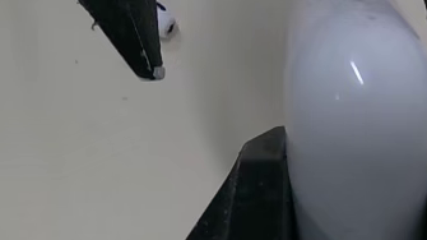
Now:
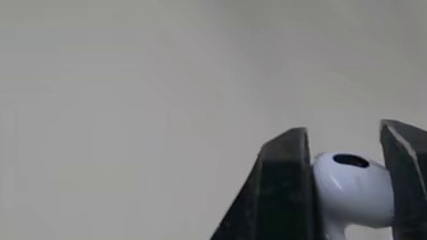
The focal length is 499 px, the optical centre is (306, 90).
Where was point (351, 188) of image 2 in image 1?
moved
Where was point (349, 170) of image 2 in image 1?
moved
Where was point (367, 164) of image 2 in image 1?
on the gripper
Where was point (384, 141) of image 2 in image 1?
on the gripper
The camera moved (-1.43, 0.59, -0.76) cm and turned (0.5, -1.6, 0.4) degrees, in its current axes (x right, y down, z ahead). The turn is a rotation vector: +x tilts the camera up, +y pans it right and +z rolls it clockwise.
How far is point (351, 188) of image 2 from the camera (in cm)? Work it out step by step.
Match in image 1: it moved, so can't triangulate
Depth by eye ≈ 8.4 cm
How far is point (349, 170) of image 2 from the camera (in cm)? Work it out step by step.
Match in image 1: it moved, so can't triangulate
Depth by eye ≈ 8.7 cm
